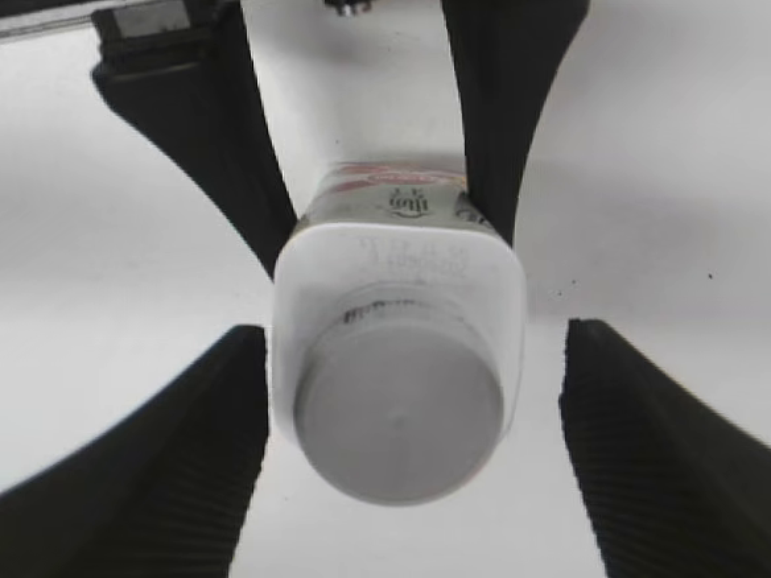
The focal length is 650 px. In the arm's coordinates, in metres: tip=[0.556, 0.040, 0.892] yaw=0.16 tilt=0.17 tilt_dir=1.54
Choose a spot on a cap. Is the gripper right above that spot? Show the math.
Cap: at (396, 420)
Where the gripper would land: (419, 373)
Error right in the image ≈ -0.005 m
Error up in the image ≈ -0.004 m
Image right, in the arm's axes = (cos(yaw), sin(yaw)) = (cos(0.16), sin(0.16)) = (0.987, 0.159)
Image up, in the arm's axes = (-sin(yaw), cos(yaw)) = (-0.159, 0.987)
Move = error right × image right + error up × image up = -0.005 × (0.987, 0.159) + (-0.004) × (-0.159, 0.987) = (-0.004, -0.005) m
Target = tip + move = (0.556, 0.040) + (-0.004, -0.005) = (0.552, 0.035) m
Distance to move = √((-0.004)² + (-0.005)²) = 0.006 m
Lined up (within 0.02 m)? 0.006 < 0.02, so yes
